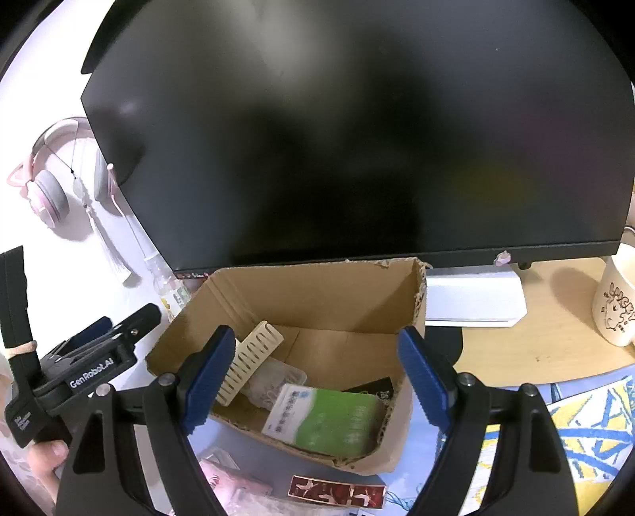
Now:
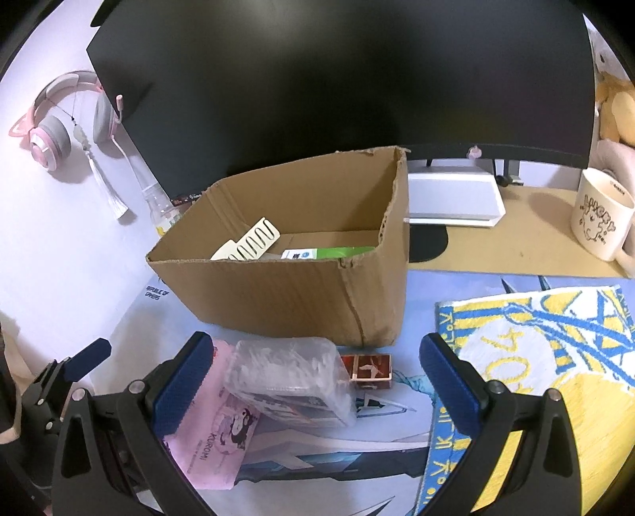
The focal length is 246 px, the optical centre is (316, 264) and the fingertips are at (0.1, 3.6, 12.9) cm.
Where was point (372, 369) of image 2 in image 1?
[366, 498]
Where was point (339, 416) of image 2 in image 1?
out of view
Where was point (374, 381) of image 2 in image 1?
[366, 508]
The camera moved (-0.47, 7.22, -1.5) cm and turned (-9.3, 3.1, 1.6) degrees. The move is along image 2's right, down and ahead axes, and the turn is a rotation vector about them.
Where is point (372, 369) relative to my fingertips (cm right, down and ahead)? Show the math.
In image 1: (366, 498)
Lens distortion: too large to triangulate
Depth by eye ≈ 15.2 cm
Right of the camera ≈ 3.8 cm
Down from the camera ≈ 7.1 cm
From the fingertips = (right, down, depth) − fingertips = (3.8, 7.1, 15.2) − (0.1, 3.6, 12.9) = (3.7, 3.5, 2.3) cm
Between the fingers? no
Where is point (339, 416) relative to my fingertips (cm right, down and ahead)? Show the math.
In image 1: out of view, so can't triangulate
Depth by eye ≈ 11.6 cm
Right of the camera ≈ 1.3 cm
Down from the camera ≈ 8.4 cm
From the fingertips = (right, down, depth) − fingertips = (1.3, 8.4, 11.6) − (0.1, 3.6, 12.9) = (1.2, 4.8, -1.3) cm
Between the fingers? no
